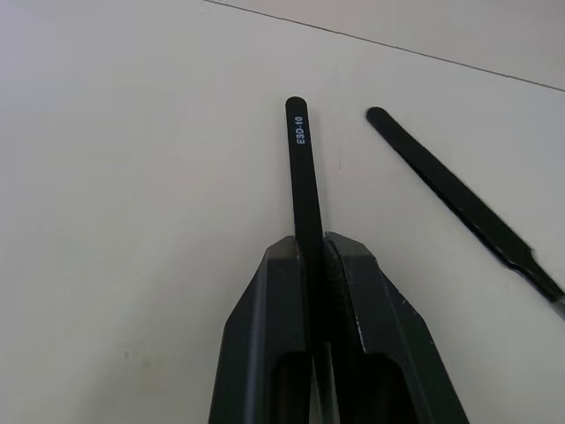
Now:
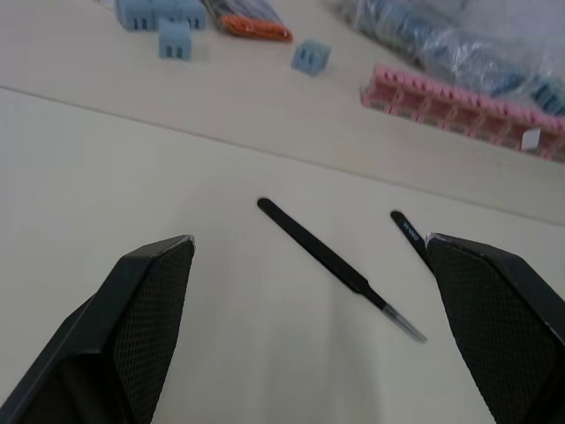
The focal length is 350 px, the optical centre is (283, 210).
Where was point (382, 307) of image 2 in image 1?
[554, 299]
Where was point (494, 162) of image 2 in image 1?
out of view
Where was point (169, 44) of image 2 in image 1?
out of view
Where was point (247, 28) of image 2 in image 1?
out of view
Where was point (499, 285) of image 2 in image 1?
on the gripper
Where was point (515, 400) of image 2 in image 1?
on the gripper
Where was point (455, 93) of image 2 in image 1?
out of view
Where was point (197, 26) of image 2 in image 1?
out of view
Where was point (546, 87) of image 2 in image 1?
out of view
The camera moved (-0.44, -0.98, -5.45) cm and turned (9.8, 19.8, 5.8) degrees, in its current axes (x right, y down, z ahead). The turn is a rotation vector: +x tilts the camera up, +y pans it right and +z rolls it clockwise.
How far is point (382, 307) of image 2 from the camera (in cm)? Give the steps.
In image 1: (554, 299)
Lens distortion: too large to triangulate
Depth ≈ 16.9 cm
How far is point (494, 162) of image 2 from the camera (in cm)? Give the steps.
In image 1: out of view, so can't triangulate
Depth ≈ 29.6 cm
